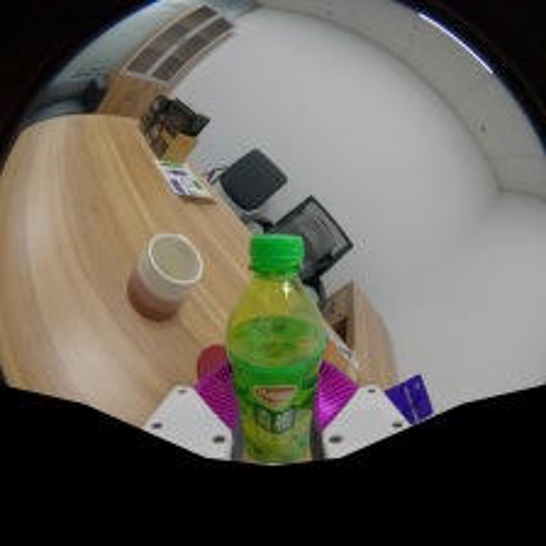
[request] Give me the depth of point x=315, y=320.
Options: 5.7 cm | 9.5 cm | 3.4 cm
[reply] 9.5 cm
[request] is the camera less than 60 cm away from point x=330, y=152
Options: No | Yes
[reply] No
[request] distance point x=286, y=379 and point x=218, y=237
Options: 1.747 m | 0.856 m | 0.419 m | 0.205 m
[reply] 0.419 m
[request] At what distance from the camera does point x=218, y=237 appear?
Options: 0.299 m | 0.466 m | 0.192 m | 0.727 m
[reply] 0.466 m
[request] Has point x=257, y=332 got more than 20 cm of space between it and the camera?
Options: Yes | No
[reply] No
